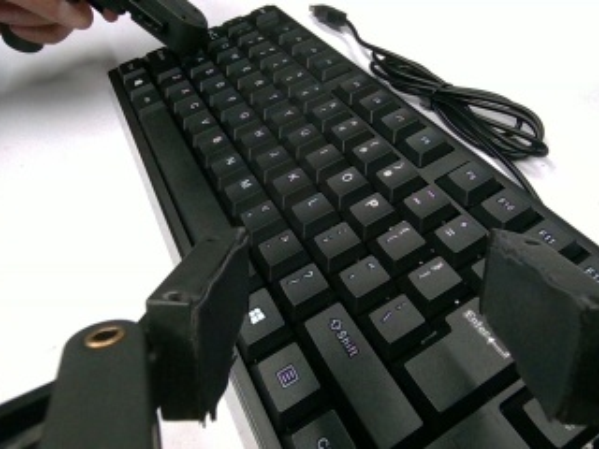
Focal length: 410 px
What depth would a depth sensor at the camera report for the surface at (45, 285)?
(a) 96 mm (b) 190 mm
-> b
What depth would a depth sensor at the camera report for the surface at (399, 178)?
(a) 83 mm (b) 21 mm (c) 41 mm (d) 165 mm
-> d
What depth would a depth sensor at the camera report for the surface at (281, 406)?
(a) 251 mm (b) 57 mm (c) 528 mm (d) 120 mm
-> d
